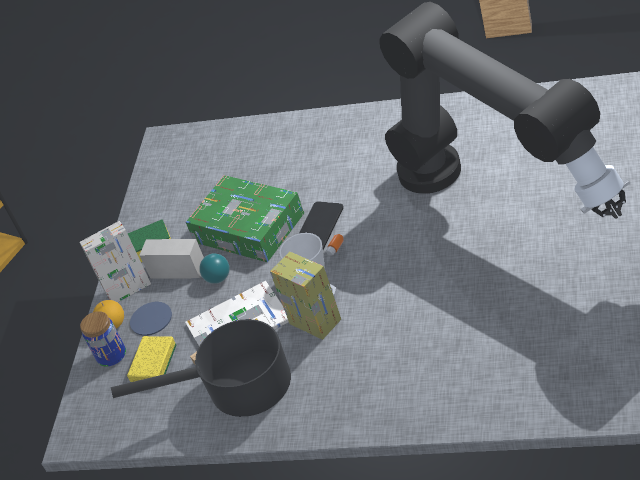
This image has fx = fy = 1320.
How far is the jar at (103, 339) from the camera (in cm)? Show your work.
True size ≈ 11.6 cm
Endpoints: (90, 314), (115, 363)
Apparent size = √((115 - 90)² + (363 - 314)²) = 55 px
Distance from the camera = focal length × true size / apparent size = 1320 × 11.6 / 55 = 278.4 cm
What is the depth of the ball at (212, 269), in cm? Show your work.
True size ≈ 6.3 cm
Endpoints: (199, 269), (229, 269)
Apparent size = 229 - 199 = 30 px
Distance from the camera = focal length × true size / apparent size = 1320 × 6.3 / 30 = 277.2 cm
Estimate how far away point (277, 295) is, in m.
2.77
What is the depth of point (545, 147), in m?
2.38
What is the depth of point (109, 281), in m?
2.82
